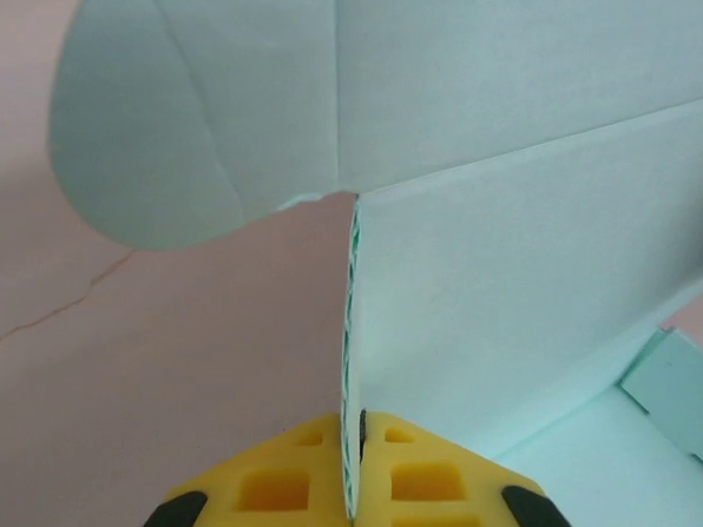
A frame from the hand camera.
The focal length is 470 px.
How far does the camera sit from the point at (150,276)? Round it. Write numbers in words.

Nineteen centimetres.

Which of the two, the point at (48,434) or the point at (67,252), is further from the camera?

The point at (67,252).

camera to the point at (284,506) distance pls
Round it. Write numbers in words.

Seven centimetres.

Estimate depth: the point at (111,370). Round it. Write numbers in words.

Seventeen centimetres.

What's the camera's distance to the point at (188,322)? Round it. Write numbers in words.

Nineteen centimetres.

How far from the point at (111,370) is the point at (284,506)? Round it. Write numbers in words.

Thirteen centimetres.

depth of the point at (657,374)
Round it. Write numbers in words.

Nineteen centimetres.

